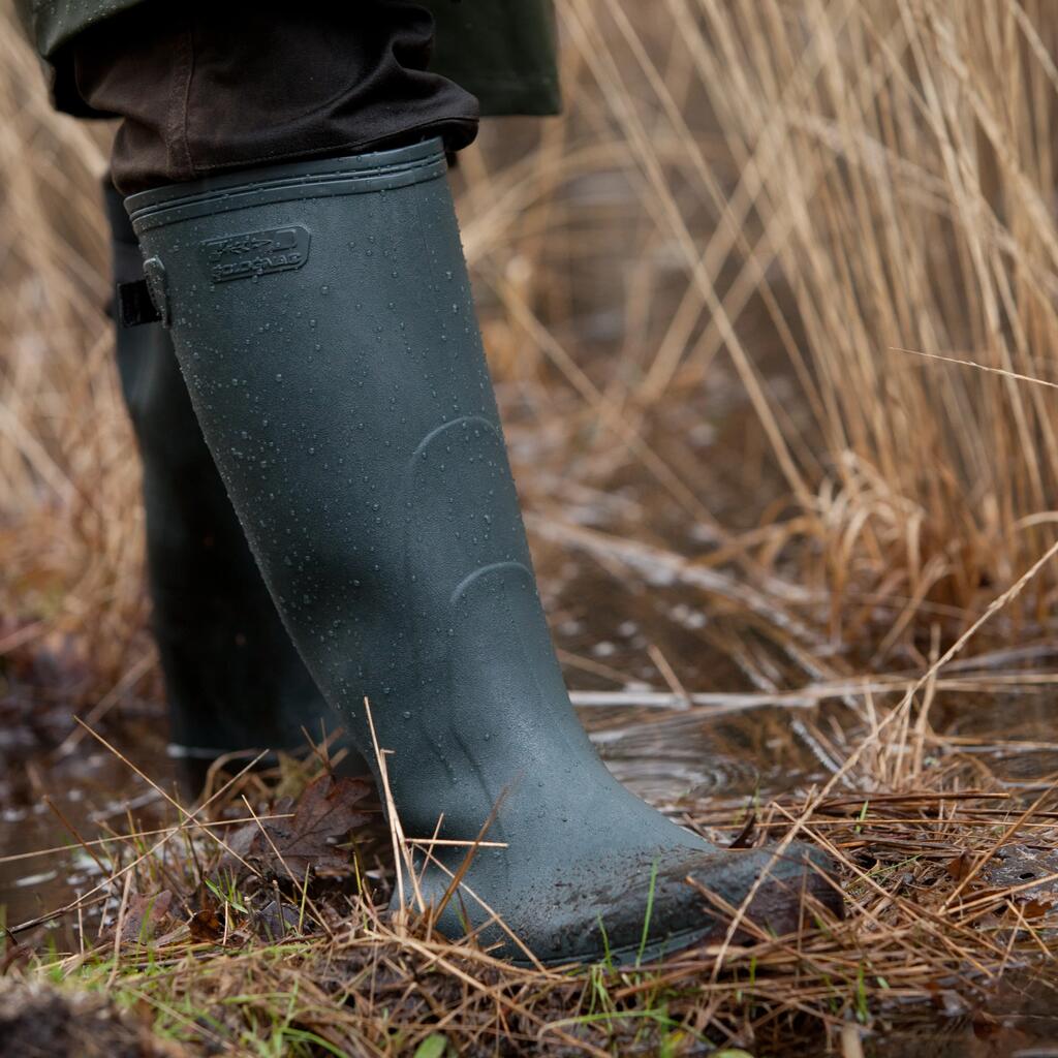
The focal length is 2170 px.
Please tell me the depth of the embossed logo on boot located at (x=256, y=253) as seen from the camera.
1033 mm
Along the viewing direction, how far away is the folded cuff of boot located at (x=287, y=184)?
1028 mm
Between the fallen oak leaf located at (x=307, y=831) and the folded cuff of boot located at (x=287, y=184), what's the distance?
339 mm
